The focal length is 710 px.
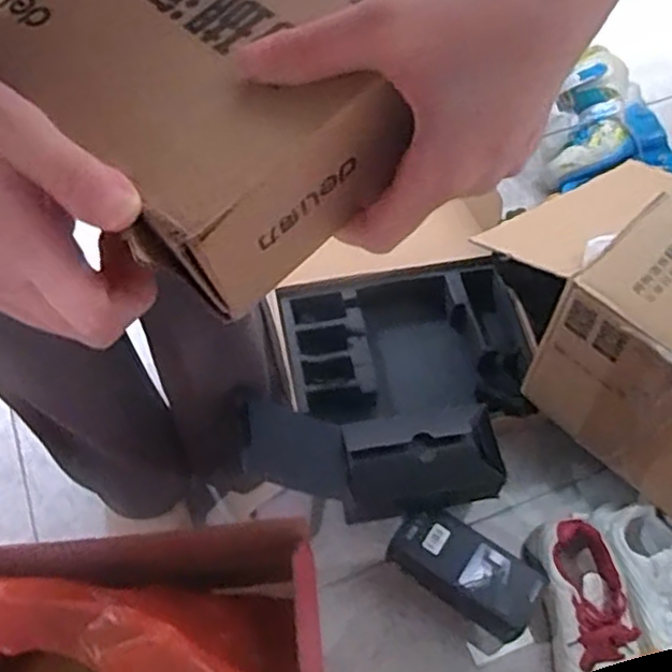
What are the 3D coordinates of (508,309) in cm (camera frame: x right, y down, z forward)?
(26.5, -4.0, 109.9)

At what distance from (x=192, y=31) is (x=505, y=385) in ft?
2.770

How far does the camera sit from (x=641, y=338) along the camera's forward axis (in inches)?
30.16

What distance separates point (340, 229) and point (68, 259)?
10.0 cm

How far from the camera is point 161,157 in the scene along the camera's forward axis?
0.230 metres

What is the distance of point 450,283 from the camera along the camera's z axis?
1.078 m

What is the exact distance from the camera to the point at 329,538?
0.937 m

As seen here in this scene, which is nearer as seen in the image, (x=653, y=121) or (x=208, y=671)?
(x=208, y=671)

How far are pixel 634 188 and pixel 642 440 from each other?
45.4 cm

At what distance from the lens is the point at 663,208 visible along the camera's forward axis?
2.651 ft

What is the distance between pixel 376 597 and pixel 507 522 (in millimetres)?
214

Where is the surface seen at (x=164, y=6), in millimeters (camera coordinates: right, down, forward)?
(-65, -124, 269)

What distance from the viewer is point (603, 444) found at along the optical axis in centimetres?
86.4

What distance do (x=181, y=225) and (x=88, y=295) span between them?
44 mm

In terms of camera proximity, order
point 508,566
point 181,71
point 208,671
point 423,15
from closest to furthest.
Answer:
point 423,15 < point 181,71 < point 208,671 < point 508,566

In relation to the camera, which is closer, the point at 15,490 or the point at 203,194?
the point at 203,194

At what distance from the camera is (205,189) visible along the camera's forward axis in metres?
0.222

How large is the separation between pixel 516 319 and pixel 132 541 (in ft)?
2.063

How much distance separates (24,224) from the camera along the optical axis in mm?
229

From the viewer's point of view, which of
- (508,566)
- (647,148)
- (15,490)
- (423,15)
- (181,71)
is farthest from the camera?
(647,148)

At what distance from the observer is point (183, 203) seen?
0.721ft

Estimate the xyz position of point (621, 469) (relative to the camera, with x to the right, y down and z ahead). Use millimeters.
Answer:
(343, 161, 859)

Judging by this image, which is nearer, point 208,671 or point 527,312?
point 208,671
